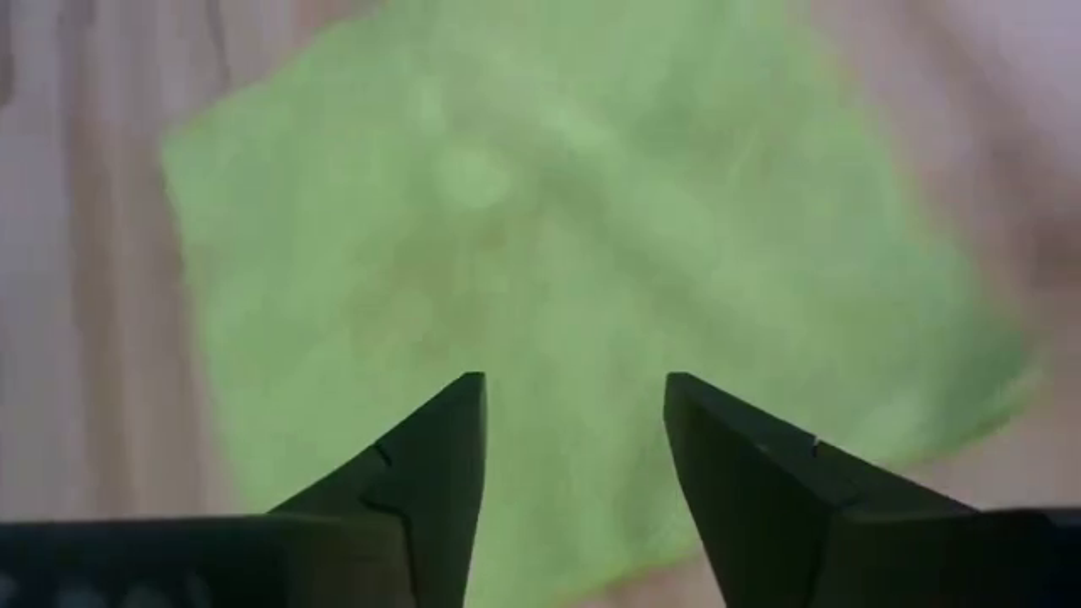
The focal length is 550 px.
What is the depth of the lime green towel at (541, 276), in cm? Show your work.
Physical size: about 29.6 cm
Endpoints: (219, 406), (875, 142)
Size in pixels = sqrt((875 - 219)^2 + (406 - 142)^2) = 707 px
Depth = focal length * physical size / size in pixels = 550 * 29.6 / 707 = 23.0 cm
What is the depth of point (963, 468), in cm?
17.1
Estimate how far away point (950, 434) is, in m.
0.17
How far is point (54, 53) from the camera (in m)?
0.35
